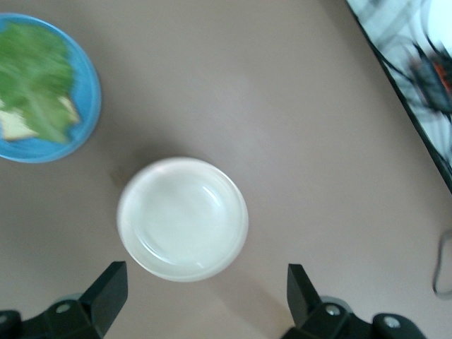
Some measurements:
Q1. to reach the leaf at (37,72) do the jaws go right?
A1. Nope

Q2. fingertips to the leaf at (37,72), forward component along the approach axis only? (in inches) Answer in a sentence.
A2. The axial distance from the jaws to the leaf at (37,72) is 8.9 in.

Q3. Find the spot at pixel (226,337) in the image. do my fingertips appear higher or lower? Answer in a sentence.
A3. The fingertips are higher in the image.

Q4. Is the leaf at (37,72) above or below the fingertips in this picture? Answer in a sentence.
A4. The leaf at (37,72) appears above the fingertips in the picture.

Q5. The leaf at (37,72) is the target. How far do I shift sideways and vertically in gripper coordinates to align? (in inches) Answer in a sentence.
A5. Aligning the claw with the leaf at (37,72) in the gripper's own frame takes 9.6 in to the left and 6.6 in up.

